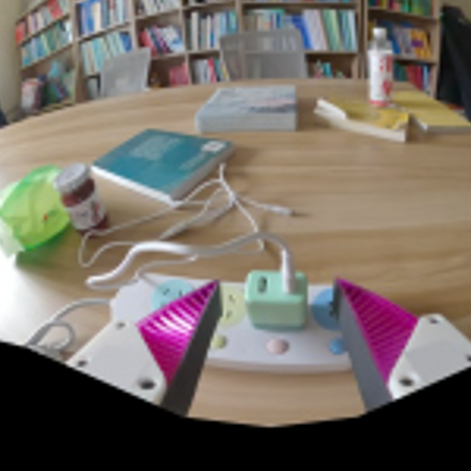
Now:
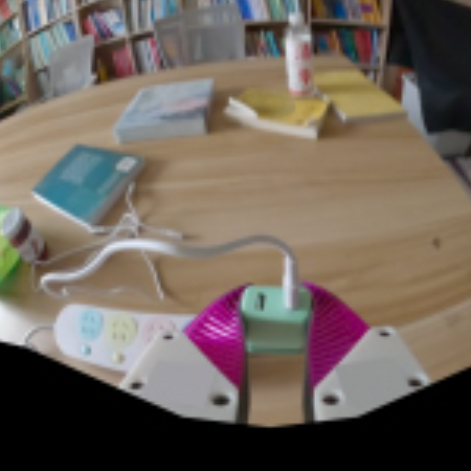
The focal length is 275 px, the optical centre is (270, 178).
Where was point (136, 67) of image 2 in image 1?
[193, 86]
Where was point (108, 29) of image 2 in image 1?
[165, 45]
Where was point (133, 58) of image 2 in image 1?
[190, 75]
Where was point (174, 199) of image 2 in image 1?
[272, 181]
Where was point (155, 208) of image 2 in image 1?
[251, 188]
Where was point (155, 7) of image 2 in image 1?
[215, 28]
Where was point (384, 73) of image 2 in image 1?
hidden
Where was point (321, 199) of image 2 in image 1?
[423, 189]
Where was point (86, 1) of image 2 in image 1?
[144, 13]
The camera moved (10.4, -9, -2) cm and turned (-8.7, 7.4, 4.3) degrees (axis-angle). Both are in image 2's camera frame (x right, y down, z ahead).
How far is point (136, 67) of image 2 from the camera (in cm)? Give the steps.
Same point in image 1: (193, 86)
Lens distortion: too large to triangulate
Depth by eye ≈ 166.7 cm
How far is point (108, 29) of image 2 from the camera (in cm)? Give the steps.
Same point in image 1: (165, 45)
Lens distortion: too large to triangulate
Depth by eye ≈ 145.5 cm
